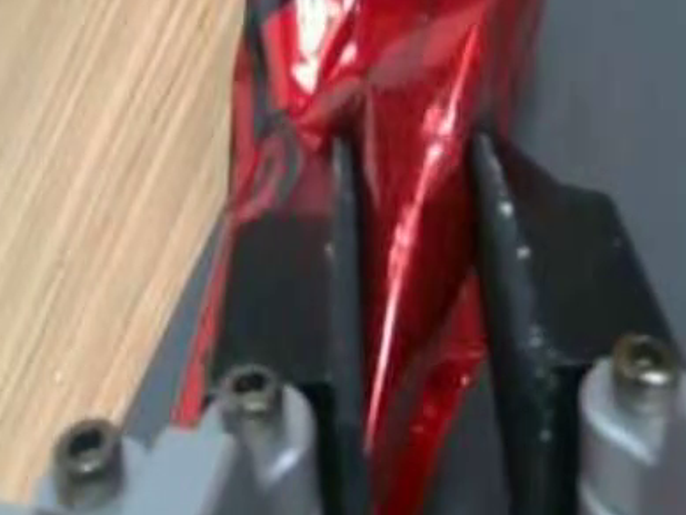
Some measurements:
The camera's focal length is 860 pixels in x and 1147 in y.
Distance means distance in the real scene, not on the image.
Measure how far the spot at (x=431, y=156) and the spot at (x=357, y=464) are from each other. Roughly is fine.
4 centimeters
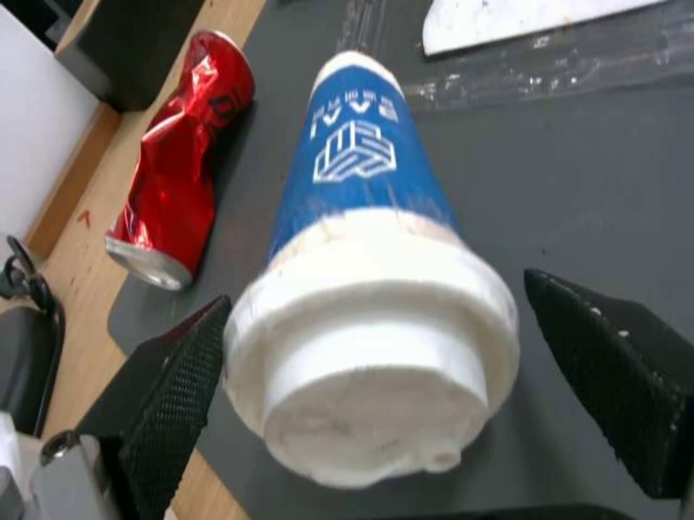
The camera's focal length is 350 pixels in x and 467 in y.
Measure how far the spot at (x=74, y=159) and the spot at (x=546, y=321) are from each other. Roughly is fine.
49 centimeters
